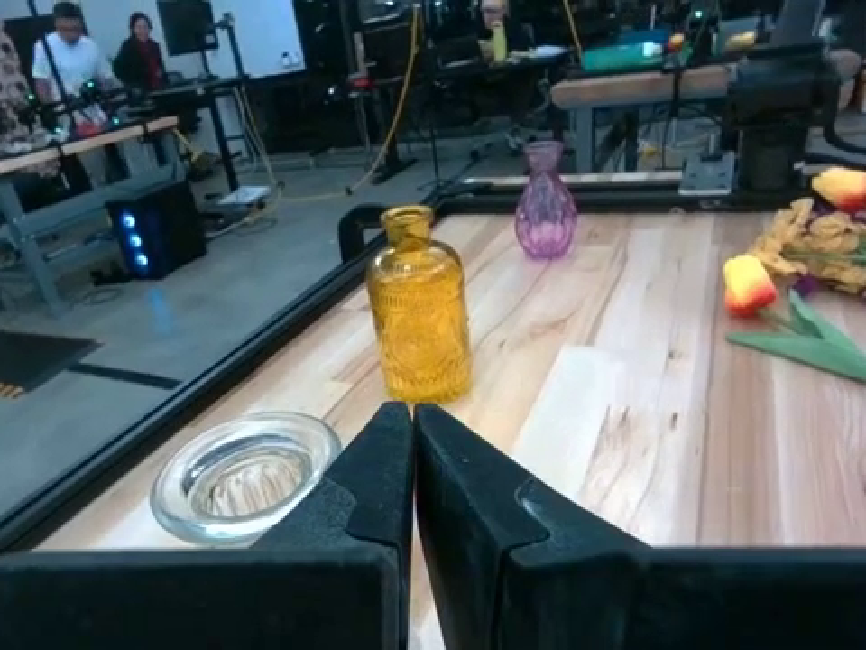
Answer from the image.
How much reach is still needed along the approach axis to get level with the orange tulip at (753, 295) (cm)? 31
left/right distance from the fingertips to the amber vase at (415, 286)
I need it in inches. right 1
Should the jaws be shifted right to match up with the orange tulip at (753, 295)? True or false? True
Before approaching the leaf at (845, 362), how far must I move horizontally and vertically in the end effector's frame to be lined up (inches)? right 12, then down 3
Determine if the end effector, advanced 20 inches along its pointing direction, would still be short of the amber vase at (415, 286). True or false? False
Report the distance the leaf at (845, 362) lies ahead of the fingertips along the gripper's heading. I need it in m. 0.24
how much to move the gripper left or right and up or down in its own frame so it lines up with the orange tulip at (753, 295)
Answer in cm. right 28, then down 6
